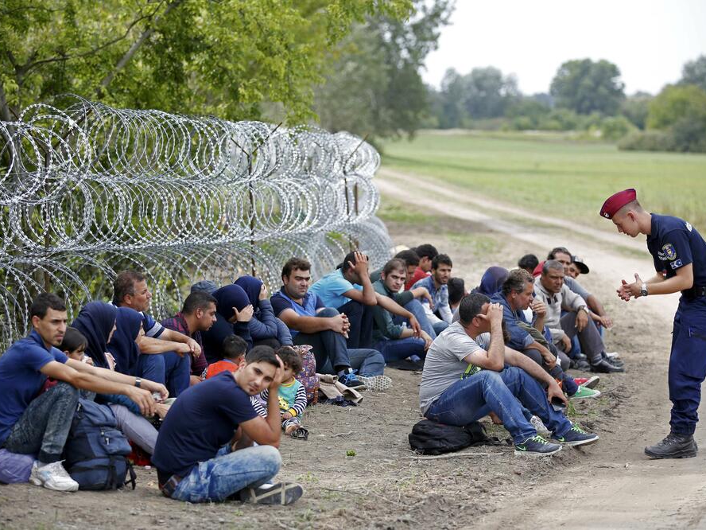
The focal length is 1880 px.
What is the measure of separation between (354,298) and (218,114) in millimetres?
8757

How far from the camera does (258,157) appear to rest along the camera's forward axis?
24.7 metres

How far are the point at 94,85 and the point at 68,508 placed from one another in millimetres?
13379

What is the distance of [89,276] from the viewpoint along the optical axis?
938 inches

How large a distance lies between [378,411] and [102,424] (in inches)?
223

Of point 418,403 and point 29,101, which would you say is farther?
point 29,101

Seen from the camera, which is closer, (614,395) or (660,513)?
(660,513)

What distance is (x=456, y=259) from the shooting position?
4075cm

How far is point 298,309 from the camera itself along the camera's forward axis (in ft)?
62.2

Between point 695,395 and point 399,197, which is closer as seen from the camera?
point 695,395

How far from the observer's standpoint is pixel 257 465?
11796 millimetres

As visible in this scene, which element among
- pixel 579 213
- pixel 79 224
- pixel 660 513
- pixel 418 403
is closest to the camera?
pixel 660 513

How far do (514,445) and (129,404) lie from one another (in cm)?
336

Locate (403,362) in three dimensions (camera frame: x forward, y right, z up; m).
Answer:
(21.77, 0.59, -1.13)

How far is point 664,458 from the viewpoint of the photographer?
14904mm

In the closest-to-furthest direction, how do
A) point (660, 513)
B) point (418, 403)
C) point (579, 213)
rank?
point (660, 513) < point (418, 403) < point (579, 213)

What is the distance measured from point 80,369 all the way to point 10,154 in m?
8.49

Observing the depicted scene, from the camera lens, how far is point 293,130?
2453cm

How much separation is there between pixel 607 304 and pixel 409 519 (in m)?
20.5

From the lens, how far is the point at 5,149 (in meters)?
21.1

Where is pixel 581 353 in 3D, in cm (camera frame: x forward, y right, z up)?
(2254, 274, -106)

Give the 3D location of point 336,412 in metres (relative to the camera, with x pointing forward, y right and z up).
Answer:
(17.58, -0.15, -1.38)

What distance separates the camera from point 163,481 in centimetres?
1211
